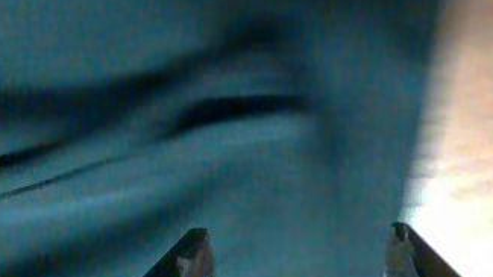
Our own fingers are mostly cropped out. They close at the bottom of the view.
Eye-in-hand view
Tell me whether the dark cloth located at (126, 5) is left or right of the end effector. left
What is the remaining forward travel for the fingers to reach the dark cloth? In cm, please. Number only. 5.9
To get the dark cloth straight ahead of the gripper, up or down in its camera view? up
